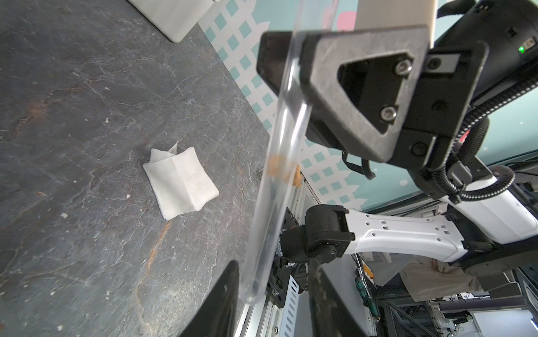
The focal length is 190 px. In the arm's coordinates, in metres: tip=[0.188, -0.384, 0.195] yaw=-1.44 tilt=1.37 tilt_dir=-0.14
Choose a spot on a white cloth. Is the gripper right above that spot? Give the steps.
White cloth: at (183, 187)
Where the gripper would land: (119, 310)
Offset right in the picture ≈ 0.001 m
Offset up in the picture ≈ 0.116 m
Picture right, in the arm's axes = (cos(yaw), sin(yaw)) = (cos(-1.44), sin(-1.44)) = (0.130, -0.991)
Picture up, in the arm's axes = (-sin(yaw), cos(yaw)) = (0.991, 0.130)
Move = offset right * picture right + offset up * picture up = 0.001 * (0.130, -0.991) + 0.116 * (0.991, 0.130) = (0.115, 0.014) m
New position = tip + move = (0.188, -0.384) + (0.115, 0.014) = (0.303, -0.370) m
Distance to move = sqrt(0.115^2 + 0.014^2) = 0.116 m
Lined up (within 0.02 m)? 0.116 >= 0.02, so no
